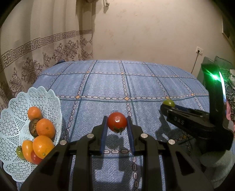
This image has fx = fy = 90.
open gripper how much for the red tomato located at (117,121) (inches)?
1.0 in or so.
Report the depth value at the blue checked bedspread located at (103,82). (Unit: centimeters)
Somewhere near 27.0 cm.
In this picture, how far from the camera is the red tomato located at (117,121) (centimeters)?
Roughly 10.6 cm.
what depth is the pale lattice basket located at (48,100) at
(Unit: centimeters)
Maybe 15.8 cm.
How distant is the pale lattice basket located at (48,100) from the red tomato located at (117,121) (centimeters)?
They're about 16.1 cm apart.
